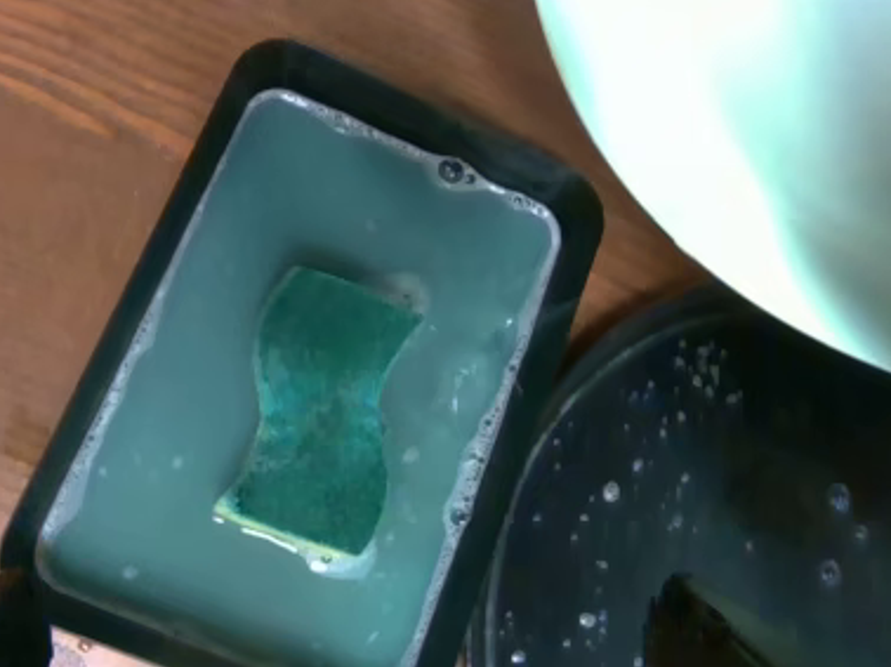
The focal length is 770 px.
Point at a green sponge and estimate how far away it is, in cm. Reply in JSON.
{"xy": [326, 399], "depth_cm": 33.8}
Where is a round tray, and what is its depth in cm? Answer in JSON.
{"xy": [581, 555], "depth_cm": 36.9}
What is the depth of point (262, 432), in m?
0.334
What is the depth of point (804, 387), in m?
0.405
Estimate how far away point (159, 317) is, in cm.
35.5
